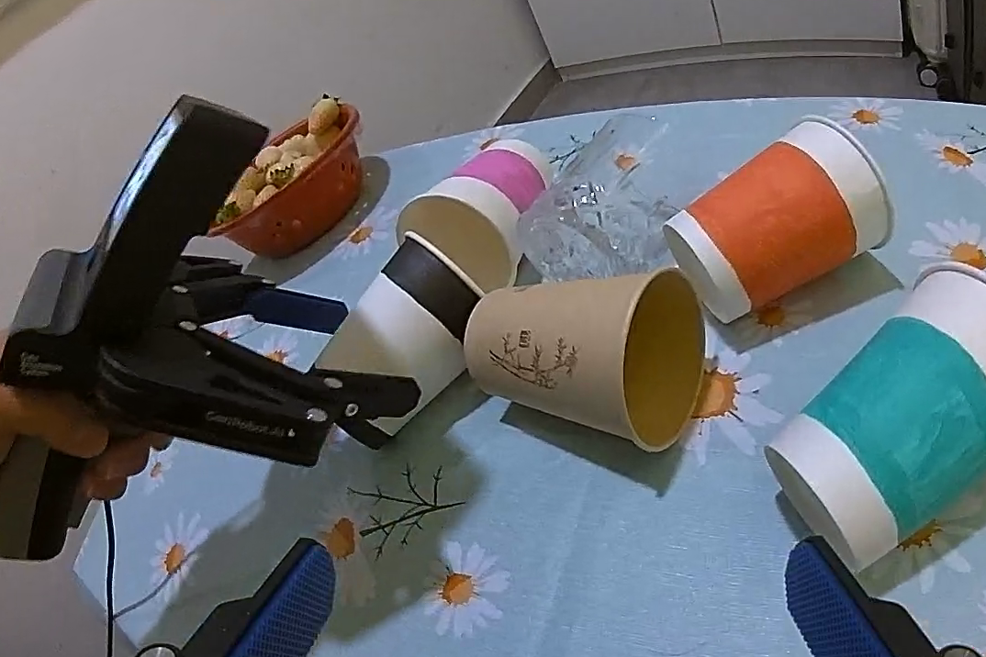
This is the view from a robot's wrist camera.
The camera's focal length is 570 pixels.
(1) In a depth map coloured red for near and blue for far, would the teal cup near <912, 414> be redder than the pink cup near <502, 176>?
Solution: yes
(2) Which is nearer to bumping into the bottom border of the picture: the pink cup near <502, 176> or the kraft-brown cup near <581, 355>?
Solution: the kraft-brown cup
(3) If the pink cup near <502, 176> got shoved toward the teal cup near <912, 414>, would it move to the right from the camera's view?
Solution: yes
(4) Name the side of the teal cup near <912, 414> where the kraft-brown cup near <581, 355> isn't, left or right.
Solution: right
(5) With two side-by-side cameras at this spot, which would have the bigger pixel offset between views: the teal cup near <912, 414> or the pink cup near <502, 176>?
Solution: the teal cup
